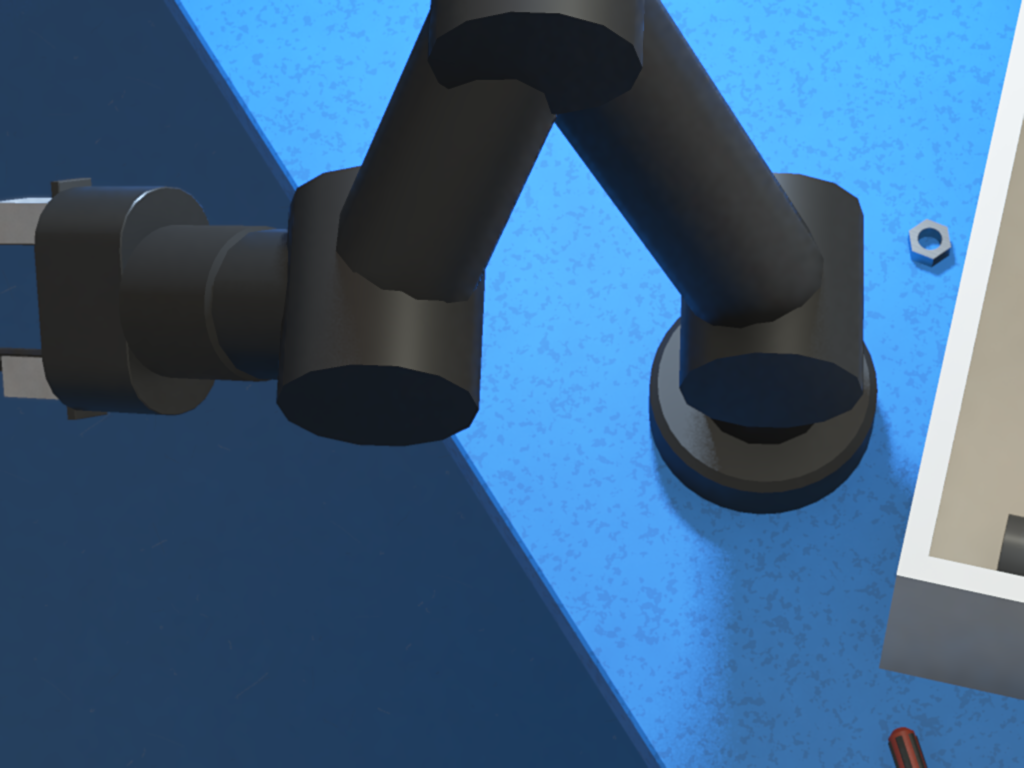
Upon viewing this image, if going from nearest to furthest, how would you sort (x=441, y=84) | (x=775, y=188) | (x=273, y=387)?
1. (x=441, y=84)
2. (x=775, y=188)
3. (x=273, y=387)

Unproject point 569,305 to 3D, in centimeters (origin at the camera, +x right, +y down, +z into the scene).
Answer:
(2.8, -3.9, 205.7)

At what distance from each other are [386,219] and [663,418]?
34.6cm

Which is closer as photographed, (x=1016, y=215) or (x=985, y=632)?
(x=985, y=632)

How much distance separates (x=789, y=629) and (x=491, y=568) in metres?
0.91

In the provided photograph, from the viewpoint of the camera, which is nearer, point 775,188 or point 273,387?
point 775,188

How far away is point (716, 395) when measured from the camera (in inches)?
74.94

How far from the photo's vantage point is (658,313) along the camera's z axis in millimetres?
2054

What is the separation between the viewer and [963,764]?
6.417 feet

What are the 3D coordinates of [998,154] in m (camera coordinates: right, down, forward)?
(0.228, -0.108, 1.953)

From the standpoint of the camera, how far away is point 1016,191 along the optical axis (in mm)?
2076

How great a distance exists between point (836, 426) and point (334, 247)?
37.1 cm

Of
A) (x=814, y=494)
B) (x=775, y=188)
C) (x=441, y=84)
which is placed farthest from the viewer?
(x=814, y=494)

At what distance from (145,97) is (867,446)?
113.7 cm

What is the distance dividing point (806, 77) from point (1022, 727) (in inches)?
14.18

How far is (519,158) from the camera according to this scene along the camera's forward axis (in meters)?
1.67

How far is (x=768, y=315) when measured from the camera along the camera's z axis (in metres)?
1.86

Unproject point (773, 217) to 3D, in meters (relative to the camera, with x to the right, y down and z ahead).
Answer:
(0.114, -0.073, 1.816)

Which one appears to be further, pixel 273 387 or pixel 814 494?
pixel 273 387

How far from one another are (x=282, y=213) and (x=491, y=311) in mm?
957

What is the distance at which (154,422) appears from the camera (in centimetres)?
293.0

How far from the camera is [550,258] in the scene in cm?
206.7

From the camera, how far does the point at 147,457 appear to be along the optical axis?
9.577 feet
